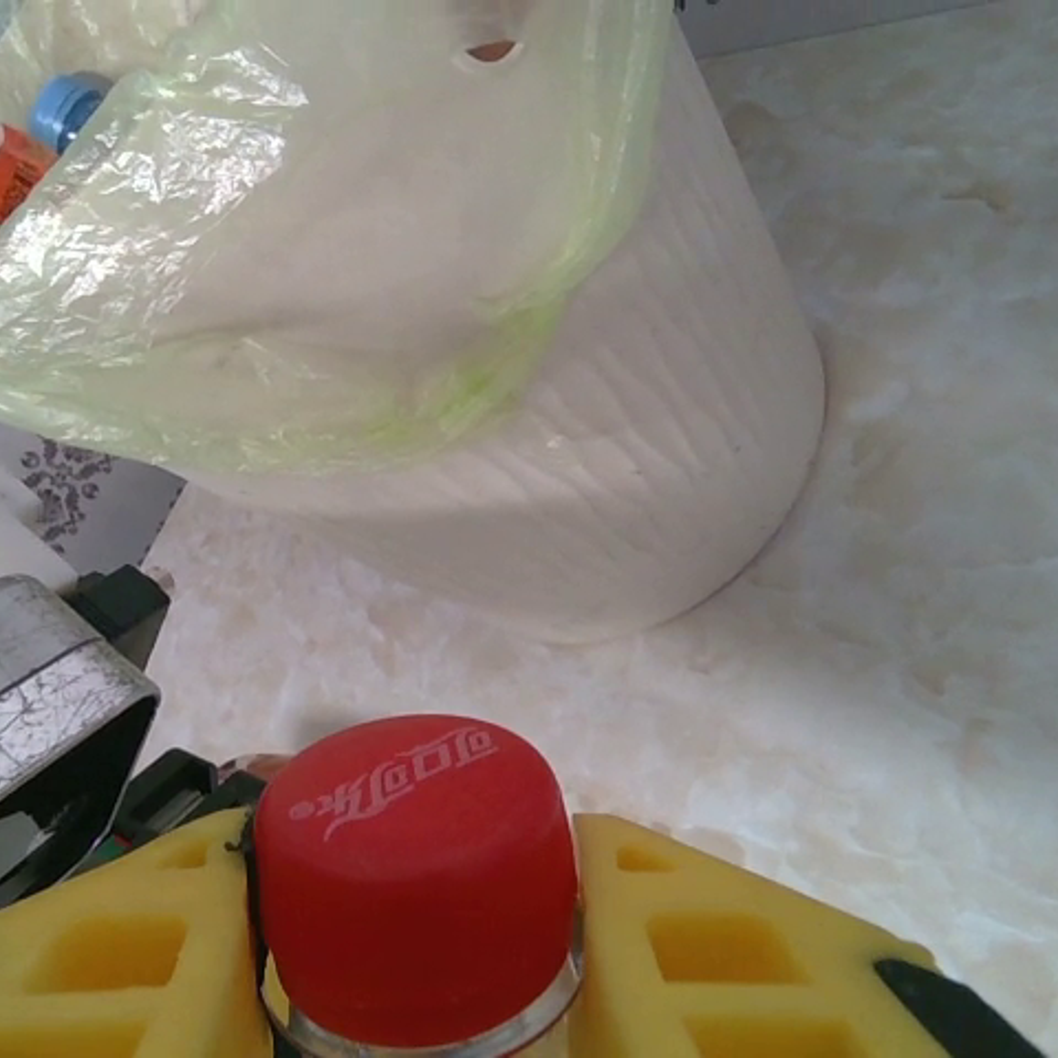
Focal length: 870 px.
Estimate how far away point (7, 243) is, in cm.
18.0
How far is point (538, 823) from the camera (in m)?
0.076
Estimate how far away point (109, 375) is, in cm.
19.6
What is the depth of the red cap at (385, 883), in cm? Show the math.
True span ≈ 2.8 cm
Endpoints: (261, 892), (573, 870)
Span in pixels = √((573 - 261)² + (892 - 870)²) = 313 px
Distance = focal length · true span / span in pixels = 870 · 2.8 / 313 = 7.8 cm
